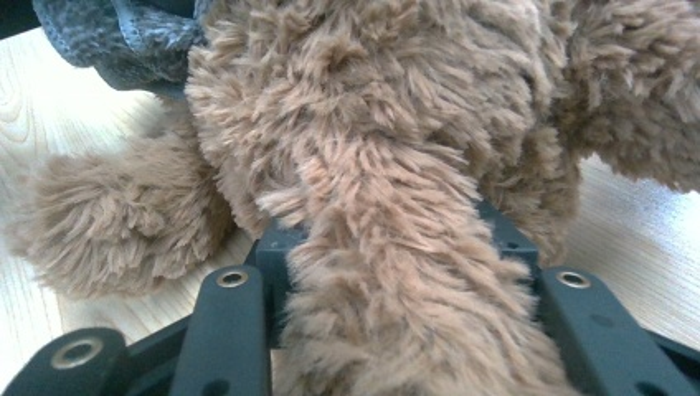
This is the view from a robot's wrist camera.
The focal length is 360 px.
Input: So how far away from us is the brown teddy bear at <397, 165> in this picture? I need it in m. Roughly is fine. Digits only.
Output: 0.07
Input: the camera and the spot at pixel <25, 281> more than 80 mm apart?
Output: Yes.
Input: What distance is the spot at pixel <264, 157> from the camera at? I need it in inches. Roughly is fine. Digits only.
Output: 3
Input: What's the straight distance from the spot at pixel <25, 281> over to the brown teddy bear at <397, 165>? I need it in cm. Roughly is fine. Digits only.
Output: 19
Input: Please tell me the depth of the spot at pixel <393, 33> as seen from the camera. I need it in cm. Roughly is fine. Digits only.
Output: 7
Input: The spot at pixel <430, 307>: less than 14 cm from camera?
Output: Yes.
